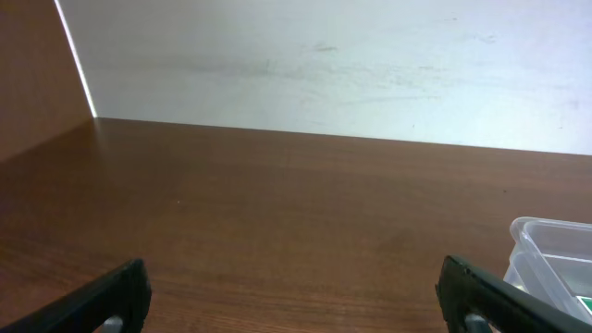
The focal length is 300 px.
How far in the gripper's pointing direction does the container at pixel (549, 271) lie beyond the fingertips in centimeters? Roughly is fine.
7

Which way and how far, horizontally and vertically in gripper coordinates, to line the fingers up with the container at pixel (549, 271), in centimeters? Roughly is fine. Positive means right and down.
(17, 7)

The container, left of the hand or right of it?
right

